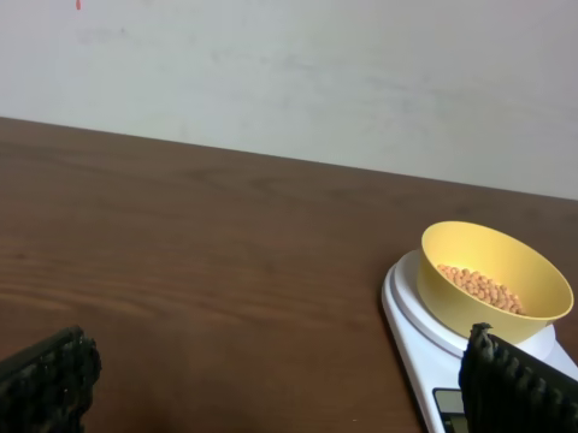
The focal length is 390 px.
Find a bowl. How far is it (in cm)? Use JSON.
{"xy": [461, 244], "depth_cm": 36.4}
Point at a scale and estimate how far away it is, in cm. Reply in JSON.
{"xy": [431, 348], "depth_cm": 30.3}
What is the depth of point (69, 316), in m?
0.29
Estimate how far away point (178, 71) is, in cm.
54.0
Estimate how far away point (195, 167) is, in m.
0.54
